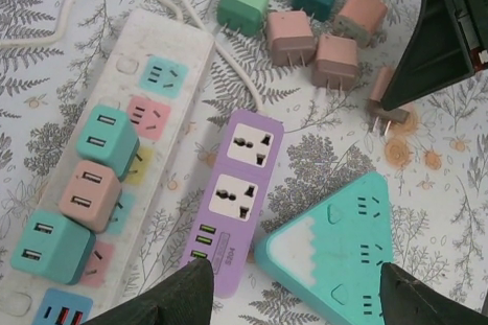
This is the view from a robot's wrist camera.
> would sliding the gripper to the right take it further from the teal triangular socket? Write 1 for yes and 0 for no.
0
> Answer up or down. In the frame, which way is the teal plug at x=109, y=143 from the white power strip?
down
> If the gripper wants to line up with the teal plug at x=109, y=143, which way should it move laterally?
left
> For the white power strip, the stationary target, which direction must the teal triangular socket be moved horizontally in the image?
left
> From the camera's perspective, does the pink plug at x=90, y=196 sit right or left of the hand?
left
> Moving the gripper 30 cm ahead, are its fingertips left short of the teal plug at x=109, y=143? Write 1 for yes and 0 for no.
0
